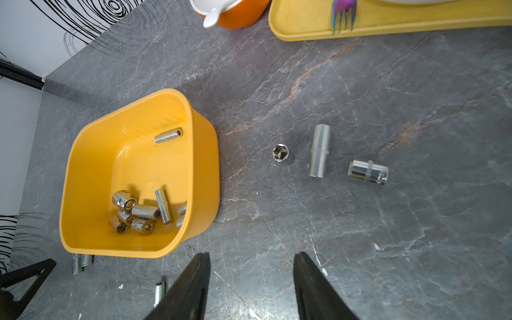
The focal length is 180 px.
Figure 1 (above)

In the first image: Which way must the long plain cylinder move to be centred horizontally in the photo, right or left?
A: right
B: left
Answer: A
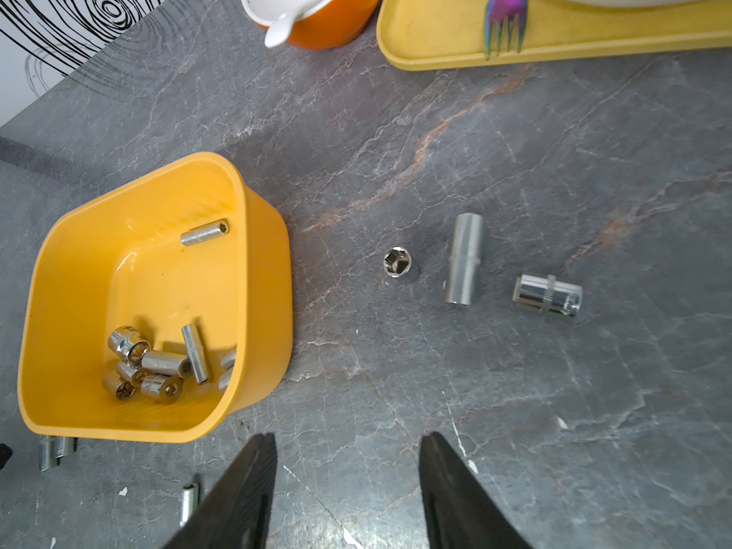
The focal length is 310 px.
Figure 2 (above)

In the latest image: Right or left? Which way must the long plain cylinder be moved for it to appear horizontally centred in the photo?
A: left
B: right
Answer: B
